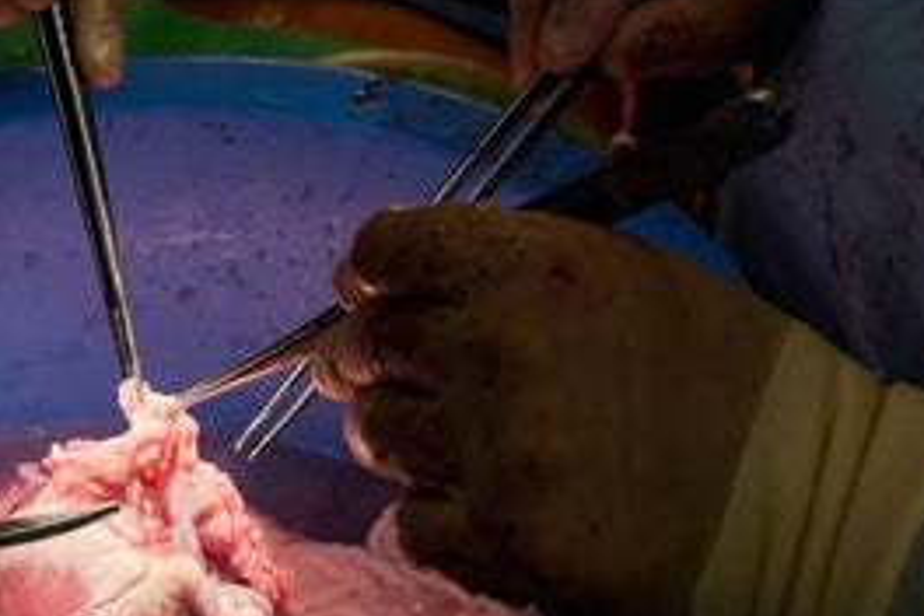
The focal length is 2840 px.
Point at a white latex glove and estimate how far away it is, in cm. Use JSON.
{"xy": [677, 456], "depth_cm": 76.2}
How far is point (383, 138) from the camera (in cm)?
95.8
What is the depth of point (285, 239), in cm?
100.8
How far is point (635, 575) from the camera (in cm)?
76.2
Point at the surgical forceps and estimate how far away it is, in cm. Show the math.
Location: (89, 176)
Edge pixels: (50, 8), (134, 379)
Span in pixels = √((134 − 50)² + (379 − 8)²) = 380 px
True span ≈ 11.7 cm
Depth = focal length × true span ÷ span in pixels = 2840 × 11.7 ÷ 380 = 87.4 cm
